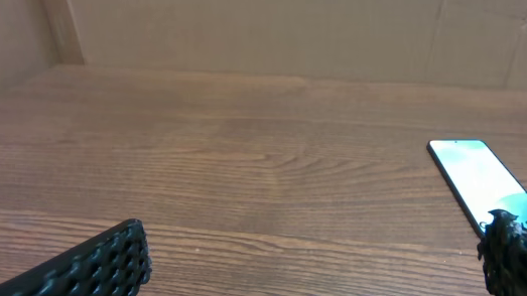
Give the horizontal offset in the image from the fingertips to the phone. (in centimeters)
right: 19.2 centimeters
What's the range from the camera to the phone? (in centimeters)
34.2 centimeters
